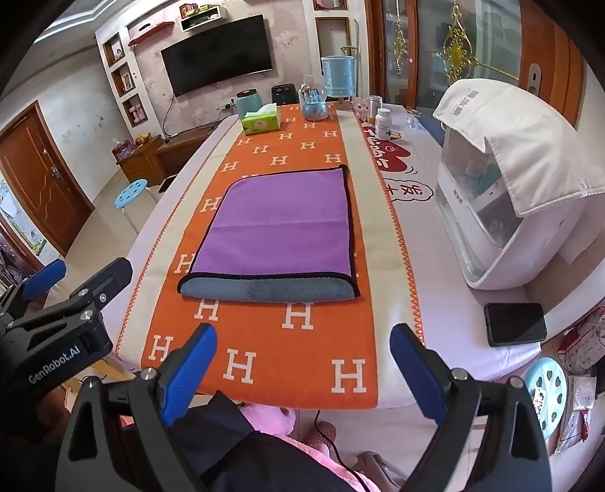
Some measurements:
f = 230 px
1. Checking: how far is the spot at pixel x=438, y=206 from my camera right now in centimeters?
41.6 cm
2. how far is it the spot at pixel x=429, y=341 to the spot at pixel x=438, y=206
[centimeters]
28.6 cm
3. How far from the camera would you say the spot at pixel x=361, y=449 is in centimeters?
70.6 cm
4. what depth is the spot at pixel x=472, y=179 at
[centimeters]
30.8 cm
